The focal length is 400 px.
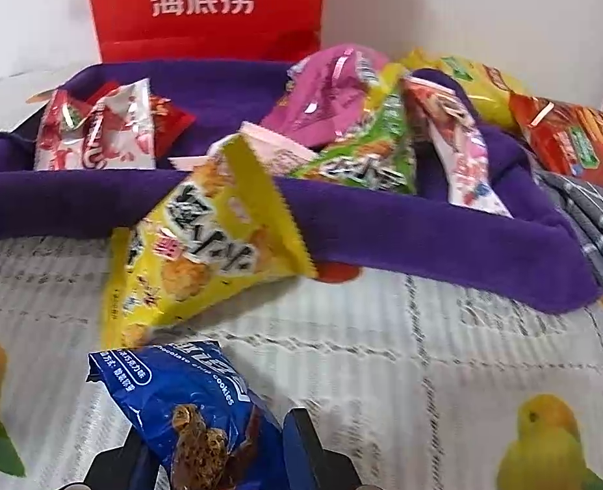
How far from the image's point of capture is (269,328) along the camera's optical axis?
0.153 m

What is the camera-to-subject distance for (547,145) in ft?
1.037

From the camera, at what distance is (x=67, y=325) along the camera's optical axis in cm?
14.0

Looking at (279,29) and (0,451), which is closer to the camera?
(0,451)

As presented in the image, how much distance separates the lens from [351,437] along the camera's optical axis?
0.402 feet

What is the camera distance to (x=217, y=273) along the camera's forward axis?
0.139 m

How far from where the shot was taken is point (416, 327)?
6.49 inches

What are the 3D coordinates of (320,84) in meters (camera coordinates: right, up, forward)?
(0.015, 0.101, 0.238)

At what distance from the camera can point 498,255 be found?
7.02 inches

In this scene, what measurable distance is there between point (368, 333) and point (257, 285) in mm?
51

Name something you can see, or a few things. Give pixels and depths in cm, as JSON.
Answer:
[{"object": "yellow packet", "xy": [203, 258], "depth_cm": 13.4}, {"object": "blue cookie packet", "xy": [209, 434], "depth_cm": 9.2}, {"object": "purple tray", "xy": [112, 199], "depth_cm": 16.7}]

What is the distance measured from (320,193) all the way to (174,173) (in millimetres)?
63

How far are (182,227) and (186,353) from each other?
0.043 metres

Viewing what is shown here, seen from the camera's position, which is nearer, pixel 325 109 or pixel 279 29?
pixel 325 109

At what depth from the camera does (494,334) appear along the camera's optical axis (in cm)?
16.9

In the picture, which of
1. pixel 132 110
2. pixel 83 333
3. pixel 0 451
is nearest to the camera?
pixel 0 451

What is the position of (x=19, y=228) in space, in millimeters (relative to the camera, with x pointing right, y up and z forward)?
(-144, 15, 171)

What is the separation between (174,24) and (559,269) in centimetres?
36.6
